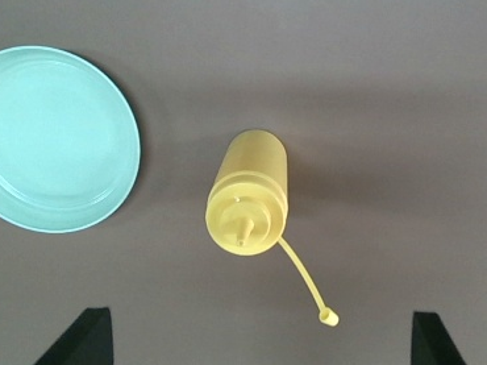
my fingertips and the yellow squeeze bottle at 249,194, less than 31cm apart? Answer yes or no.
Yes

